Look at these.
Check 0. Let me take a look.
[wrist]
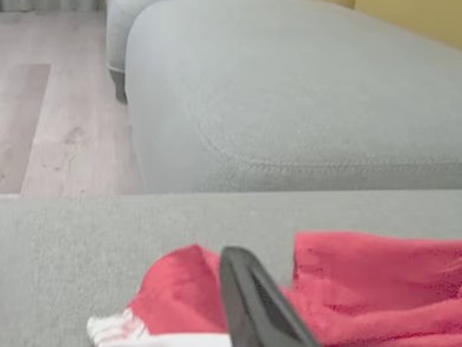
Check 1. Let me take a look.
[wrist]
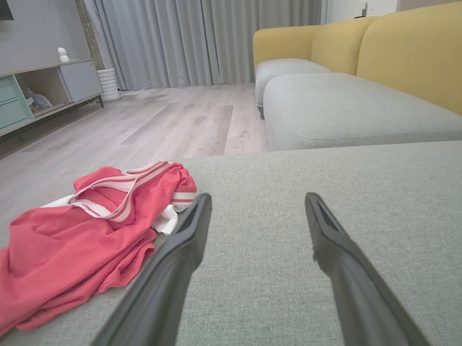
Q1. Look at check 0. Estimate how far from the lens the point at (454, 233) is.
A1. 41.2 cm

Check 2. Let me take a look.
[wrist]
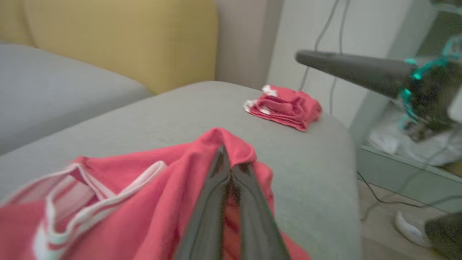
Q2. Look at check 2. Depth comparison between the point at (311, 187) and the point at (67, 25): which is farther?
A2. The point at (67, 25)

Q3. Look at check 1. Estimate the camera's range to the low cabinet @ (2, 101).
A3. 171.6 cm

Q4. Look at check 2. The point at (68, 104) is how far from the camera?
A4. 44.8 cm

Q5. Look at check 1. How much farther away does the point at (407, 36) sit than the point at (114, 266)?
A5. 71.7 cm

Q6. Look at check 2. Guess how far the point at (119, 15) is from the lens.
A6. 55.6 cm

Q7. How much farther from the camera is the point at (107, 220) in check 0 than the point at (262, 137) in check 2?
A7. 7.4 cm

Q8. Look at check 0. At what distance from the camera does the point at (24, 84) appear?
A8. 204.4 cm

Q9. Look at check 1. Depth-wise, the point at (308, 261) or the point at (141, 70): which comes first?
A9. The point at (308, 261)

